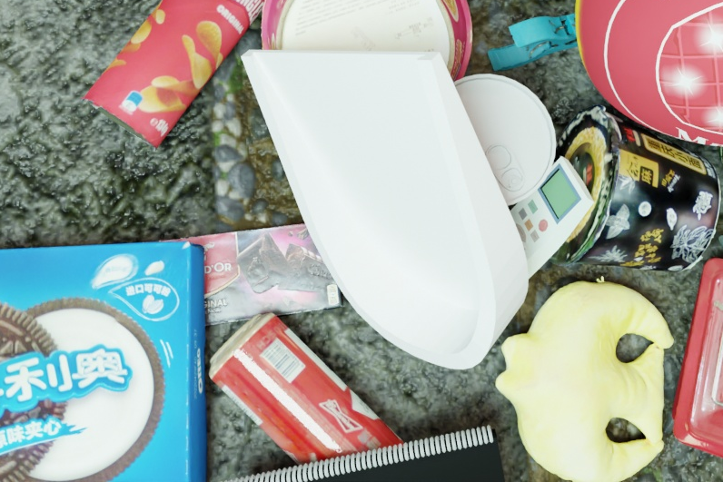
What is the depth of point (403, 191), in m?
0.579
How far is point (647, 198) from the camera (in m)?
0.647
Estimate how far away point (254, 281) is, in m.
0.674
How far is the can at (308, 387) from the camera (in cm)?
64.5
